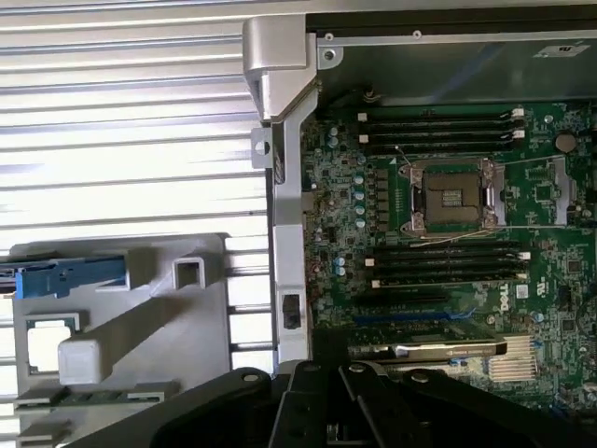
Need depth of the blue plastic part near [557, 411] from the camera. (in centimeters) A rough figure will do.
about 36 cm

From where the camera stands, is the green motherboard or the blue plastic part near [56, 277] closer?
the blue plastic part

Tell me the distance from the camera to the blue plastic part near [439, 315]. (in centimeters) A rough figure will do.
about 35 cm

